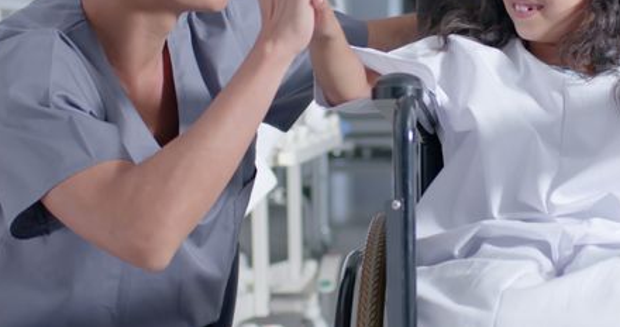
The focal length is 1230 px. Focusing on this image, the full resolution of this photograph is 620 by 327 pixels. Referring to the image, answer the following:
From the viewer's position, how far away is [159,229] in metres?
1.13

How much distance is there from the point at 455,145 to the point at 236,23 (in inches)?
12.2

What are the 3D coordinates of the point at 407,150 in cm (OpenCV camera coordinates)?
(10, -1, 121)

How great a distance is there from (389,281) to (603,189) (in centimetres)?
34

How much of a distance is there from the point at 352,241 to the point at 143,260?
156 inches

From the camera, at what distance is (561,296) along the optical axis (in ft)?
4.09

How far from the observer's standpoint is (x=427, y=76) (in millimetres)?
1458

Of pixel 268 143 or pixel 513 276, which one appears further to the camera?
pixel 268 143

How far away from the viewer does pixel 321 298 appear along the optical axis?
12.7 ft

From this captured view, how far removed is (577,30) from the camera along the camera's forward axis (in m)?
1.54

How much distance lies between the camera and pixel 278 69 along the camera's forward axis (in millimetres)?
1147

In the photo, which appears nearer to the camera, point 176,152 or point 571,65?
point 176,152

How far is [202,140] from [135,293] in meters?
0.28

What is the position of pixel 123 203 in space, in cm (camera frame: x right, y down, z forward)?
(-17, 4, 114)

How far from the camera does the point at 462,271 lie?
1315mm

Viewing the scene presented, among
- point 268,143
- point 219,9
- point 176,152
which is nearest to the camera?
point 176,152

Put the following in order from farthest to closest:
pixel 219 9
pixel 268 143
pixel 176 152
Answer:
pixel 268 143
pixel 219 9
pixel 176 152

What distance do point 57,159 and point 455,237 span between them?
1.56 feet

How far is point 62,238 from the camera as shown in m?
1.31

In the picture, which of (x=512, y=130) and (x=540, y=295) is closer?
(x=540, y=295)

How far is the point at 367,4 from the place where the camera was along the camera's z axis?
525 inches

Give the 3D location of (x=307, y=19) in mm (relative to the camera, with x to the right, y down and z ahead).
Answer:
(-2, -134, 1141)

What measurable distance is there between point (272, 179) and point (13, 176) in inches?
47.6
